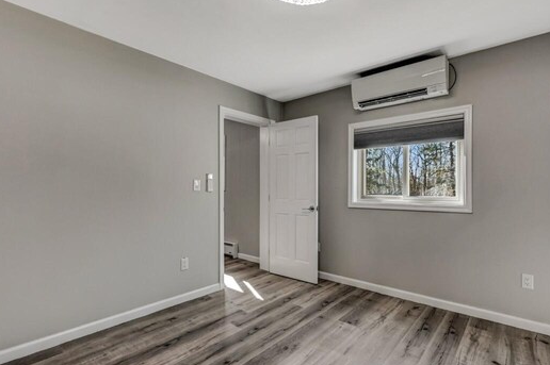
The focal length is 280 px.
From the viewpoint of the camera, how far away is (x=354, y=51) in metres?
2.57

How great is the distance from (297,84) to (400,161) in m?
1.51

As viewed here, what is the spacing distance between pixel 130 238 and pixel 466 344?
2909mm

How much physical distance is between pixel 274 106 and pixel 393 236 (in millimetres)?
2350

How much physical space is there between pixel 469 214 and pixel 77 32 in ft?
12.0

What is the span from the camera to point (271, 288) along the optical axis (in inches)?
130

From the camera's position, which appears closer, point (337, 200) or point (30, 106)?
point (30, 106)

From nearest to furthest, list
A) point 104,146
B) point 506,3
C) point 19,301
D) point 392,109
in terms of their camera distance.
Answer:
point 506,3 → point 19,301 → point 104,146 → point 392,109

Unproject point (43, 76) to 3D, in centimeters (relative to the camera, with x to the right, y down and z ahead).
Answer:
(-167, -78, 226)

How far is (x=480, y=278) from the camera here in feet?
7.90

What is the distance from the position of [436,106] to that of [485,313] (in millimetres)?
1975

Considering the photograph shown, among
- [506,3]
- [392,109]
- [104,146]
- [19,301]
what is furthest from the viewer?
[392,109]

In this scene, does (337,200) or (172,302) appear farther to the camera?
(337,200)

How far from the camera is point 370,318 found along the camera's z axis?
2508 millimetres

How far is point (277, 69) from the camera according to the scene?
302cm

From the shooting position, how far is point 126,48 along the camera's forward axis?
105 inches

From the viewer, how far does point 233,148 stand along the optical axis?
15.7 ft

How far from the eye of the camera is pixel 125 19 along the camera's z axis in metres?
2.26

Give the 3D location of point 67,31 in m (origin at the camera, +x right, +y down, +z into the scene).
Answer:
(-1.57, -1.16, 2.37)

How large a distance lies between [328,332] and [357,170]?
1.87 meters

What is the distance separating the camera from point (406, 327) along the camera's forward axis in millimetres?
2321

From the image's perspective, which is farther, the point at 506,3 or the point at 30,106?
the point at 30,106

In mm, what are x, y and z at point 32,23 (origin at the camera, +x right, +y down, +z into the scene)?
(-1714, -1132, 2224)
